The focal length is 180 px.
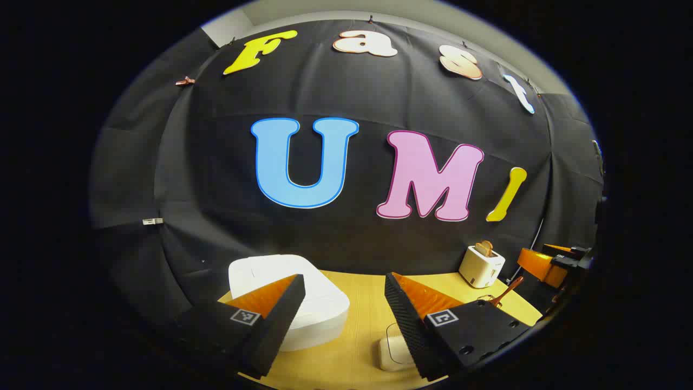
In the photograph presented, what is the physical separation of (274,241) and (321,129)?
481 mm

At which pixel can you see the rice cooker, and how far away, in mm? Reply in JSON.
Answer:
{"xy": [322, 305], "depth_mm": 277}

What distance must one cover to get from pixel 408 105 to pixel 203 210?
2.942 feet

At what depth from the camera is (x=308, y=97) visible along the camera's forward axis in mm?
434

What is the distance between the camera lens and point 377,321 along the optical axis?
0.398 metres

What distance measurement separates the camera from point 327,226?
57.3 centimetres

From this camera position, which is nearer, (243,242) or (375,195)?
(375,195)

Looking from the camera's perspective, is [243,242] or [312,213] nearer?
[312,213]

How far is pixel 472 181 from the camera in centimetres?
49.0

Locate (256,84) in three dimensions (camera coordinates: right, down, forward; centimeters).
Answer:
(-31.0, -45.5, 40.9)

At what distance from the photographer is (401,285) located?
0.362 feet

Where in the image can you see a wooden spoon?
(509, 288)

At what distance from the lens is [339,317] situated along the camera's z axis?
26.0 centimetres

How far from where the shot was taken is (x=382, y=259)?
2.051 feet

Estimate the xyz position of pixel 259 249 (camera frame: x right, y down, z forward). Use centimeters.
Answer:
(-35.6, 22.9, 62.1)

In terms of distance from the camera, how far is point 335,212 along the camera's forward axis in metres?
0.553

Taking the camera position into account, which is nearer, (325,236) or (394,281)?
(394,281)

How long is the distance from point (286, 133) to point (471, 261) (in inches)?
35.57

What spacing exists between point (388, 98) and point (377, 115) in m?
0.076
